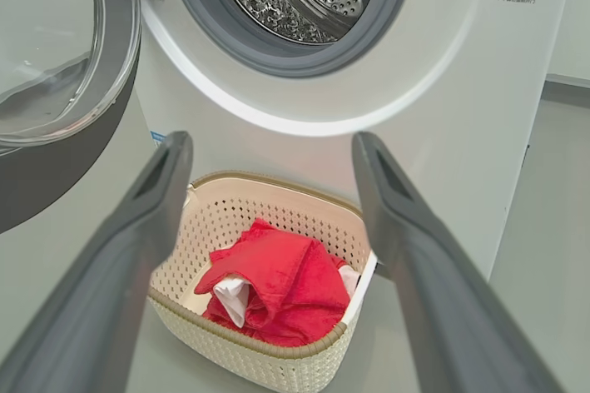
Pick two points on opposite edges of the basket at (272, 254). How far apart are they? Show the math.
True size ≈ 23.7 cm
Edge pixels: (226, 368), (300, 188)
Apparent size = √((300 − 226)² + (368 − 188)²) = 195 px
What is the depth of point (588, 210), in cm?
64.8
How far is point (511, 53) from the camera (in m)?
0.351
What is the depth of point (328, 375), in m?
0.457
